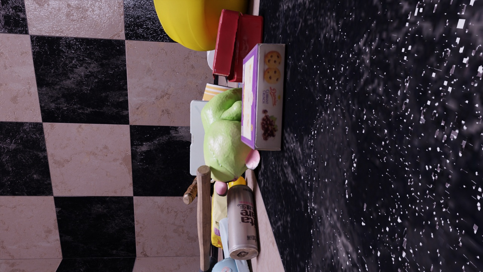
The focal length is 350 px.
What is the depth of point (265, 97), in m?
0.511
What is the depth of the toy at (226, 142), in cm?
69.0
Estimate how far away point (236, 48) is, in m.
0.651
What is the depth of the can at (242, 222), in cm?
66.3
